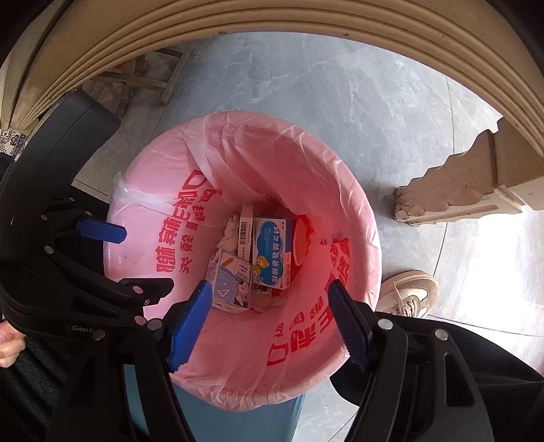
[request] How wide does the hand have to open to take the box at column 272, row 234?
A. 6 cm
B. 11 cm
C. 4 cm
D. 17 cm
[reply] A.
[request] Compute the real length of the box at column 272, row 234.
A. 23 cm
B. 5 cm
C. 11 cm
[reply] C.
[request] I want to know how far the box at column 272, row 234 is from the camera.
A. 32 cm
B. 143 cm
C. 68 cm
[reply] A.
